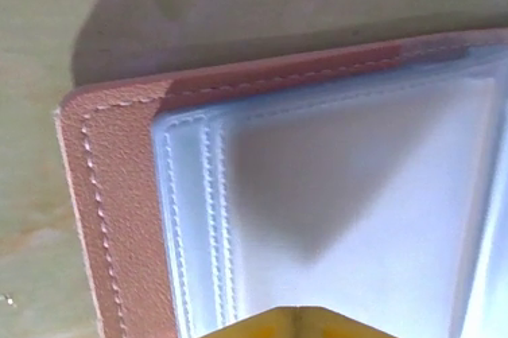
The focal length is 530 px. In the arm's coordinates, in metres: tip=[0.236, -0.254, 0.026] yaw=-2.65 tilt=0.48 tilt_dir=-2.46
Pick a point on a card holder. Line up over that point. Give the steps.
Card holder: at (457, 190)
Going straight down, the gripper lands at: (288, 289)
Gap right in the image ≈ 0.039 m
Gap up in the image ≈ 0.012 m
Image right, in the arm's axes = (cos(yaw), sin(yaw)) = (cos(-2.65), sin(-2.65)) = (-0.882, -0.472)
Image up, in the arm's axes = (-sin(yaw), cos(yaw)) = (0.472, -0.882)
Move = gap right × image right + gap up × image up = 0.039 × (-0.882, -0.472) + 0.012 × (0.472, -0.882) = (-0.029, -0.029) m
New position = tip + move = (0.236, -0.254) + (-0.029, -0.029) = (0.207, -0.283) m
Length of the move = √((-0.029)² + (-0.029)²) = 0.041 m
Lined up to begin with (within 0.02 m)? 0.041 ≥ 0.02, so no
